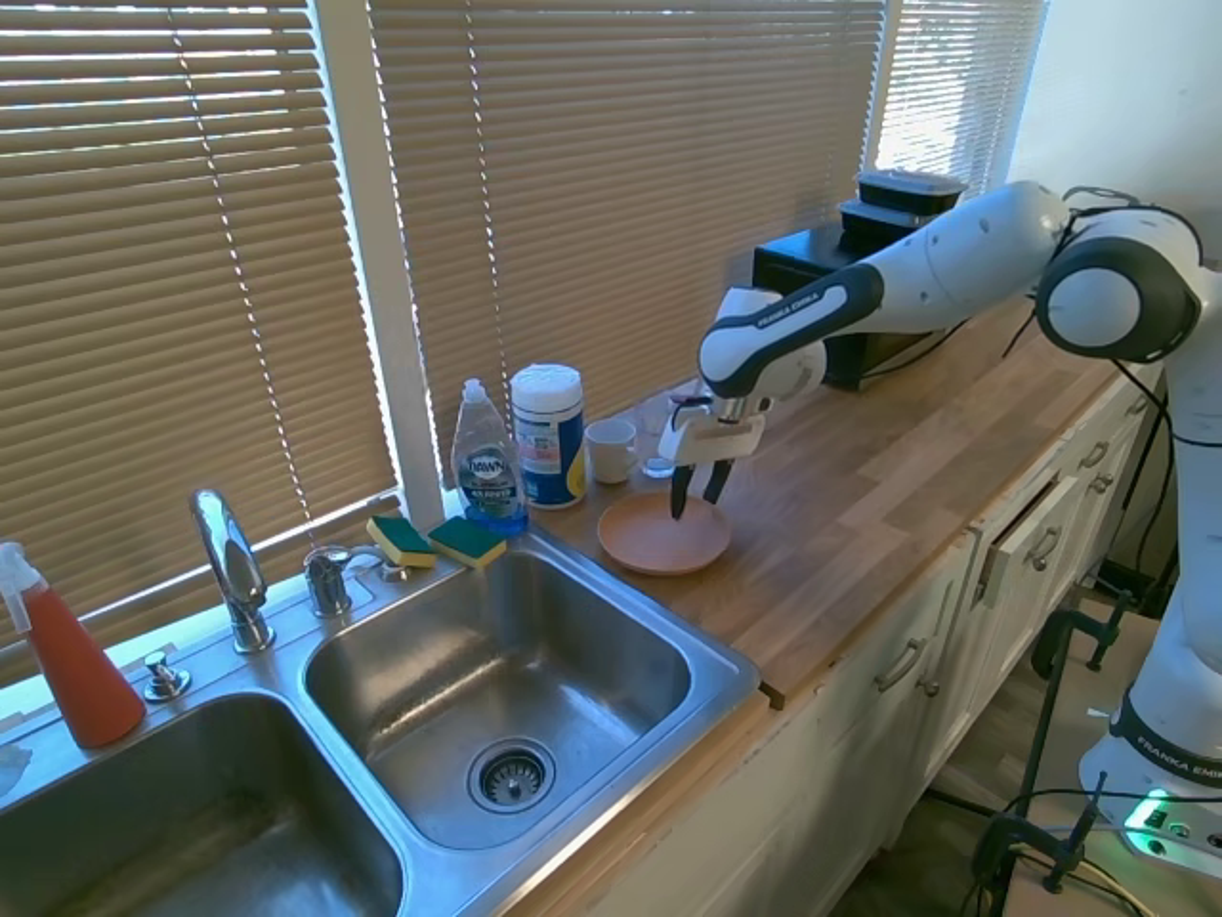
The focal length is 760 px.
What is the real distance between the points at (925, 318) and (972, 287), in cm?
5.9
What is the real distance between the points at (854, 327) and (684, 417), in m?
0.281
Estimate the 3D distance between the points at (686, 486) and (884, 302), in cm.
40.9
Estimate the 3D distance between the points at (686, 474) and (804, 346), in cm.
29.6
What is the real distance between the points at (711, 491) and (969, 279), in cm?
52.3
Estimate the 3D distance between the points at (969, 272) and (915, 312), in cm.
6.7
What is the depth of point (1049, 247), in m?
0.718
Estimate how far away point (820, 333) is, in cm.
84.5
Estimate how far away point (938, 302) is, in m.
0.792
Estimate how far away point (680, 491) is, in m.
1.112
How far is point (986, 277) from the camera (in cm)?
75.2
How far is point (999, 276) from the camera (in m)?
0.746
